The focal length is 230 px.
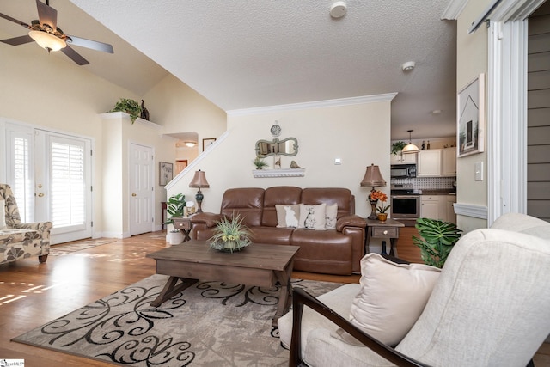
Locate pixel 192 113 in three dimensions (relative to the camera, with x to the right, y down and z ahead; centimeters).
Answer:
(-202, -170, 564)

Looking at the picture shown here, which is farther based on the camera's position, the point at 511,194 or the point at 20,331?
the point at 20,331

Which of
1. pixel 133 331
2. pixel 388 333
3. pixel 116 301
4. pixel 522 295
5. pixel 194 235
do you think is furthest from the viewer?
pixel 194 235

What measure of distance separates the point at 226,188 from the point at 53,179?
2997mm

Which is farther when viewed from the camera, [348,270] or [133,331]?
[348,270]

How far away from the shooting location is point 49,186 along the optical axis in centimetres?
401

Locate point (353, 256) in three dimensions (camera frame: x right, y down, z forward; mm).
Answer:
(923, 857, 2719)

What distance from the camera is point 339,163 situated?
3881mm

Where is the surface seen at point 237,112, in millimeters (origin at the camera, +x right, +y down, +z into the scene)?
(-707, -1350, 4383)

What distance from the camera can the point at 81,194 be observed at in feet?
14.9

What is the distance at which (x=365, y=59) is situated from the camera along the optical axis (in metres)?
2.65

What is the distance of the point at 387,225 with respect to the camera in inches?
112

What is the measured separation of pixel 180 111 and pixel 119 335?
512cm

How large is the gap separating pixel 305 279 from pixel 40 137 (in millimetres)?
4811

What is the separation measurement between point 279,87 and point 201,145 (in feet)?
9.62

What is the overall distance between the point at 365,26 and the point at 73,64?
5206 millimetres

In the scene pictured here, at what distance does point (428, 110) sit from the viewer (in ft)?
14.8

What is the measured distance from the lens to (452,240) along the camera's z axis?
60.8 inches

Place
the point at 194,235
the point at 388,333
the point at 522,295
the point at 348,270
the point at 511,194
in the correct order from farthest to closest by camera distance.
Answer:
the point at 194,235
the point at 348,270
the point at 511,194
the point at 388,333
the point at 522,295

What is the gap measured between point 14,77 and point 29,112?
0.51 m

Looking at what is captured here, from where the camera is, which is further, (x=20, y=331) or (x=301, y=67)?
(x=301, y=67)

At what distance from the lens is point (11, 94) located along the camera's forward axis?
3531 mm

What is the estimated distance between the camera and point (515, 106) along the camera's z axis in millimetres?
1396
